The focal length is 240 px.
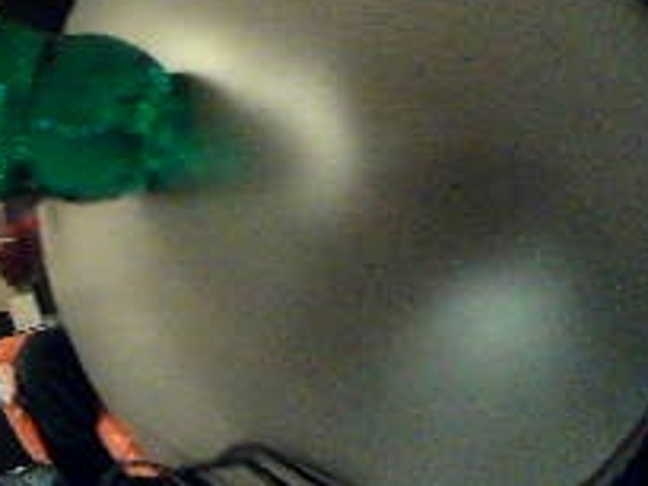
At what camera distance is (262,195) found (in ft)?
0.21

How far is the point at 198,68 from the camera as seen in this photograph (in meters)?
0.06

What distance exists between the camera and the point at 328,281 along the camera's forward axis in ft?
0.21

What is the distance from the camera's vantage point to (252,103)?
0.06 metres

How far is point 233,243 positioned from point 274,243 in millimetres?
15

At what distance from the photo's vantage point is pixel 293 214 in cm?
6.2

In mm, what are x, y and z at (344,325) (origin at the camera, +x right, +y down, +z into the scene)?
(6, 24, 68)

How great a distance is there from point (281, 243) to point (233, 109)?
4.1cm

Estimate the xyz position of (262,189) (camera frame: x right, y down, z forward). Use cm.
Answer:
(-1.7, -1.5, 6.3)

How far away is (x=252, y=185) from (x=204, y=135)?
0.080 ft

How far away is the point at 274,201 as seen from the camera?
0.06 metres

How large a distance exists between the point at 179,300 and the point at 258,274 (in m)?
0.05

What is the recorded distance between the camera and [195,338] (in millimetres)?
91

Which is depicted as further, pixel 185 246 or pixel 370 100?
pixel 185 246

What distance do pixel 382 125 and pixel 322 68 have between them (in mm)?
20

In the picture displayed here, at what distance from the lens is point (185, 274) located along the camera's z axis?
0.271 ft

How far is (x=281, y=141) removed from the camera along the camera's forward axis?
0.06 meters

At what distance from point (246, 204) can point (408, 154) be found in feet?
0.15

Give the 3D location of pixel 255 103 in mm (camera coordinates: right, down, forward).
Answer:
(-17, -38, 56)

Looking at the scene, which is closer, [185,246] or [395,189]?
[395,189]
